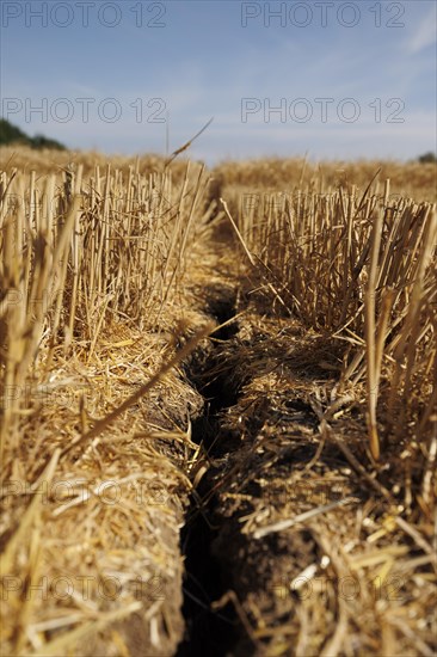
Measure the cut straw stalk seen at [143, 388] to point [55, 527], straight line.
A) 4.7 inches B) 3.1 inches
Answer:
A) 4.7 inches
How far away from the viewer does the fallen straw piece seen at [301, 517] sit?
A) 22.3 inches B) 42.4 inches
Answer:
A) 22.3 inches
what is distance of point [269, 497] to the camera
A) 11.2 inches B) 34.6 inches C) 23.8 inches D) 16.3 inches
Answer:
C) 23.8 inches
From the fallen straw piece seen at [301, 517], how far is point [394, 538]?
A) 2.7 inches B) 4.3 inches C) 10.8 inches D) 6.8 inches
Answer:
A) 2.7 inches
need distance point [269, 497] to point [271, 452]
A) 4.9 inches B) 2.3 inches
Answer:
B) 2.3 inches
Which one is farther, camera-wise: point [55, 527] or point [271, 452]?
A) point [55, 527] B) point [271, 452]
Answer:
B) point [271, 452]
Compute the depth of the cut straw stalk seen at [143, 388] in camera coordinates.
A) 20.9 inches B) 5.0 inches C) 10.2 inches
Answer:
A) 20.9 inches
